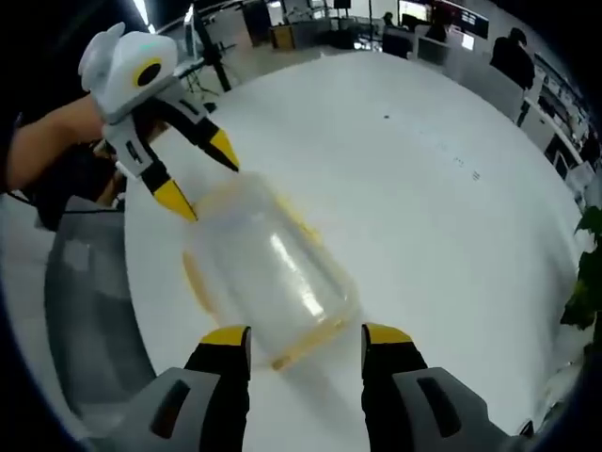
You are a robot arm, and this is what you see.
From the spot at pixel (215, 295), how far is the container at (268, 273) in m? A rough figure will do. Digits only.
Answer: 0.07
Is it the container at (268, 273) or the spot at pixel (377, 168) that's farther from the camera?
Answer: spot at pixel (377, 168)
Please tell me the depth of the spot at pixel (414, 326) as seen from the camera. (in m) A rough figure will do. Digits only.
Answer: 0.17
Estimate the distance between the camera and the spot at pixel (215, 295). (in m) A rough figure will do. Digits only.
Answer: 0.22
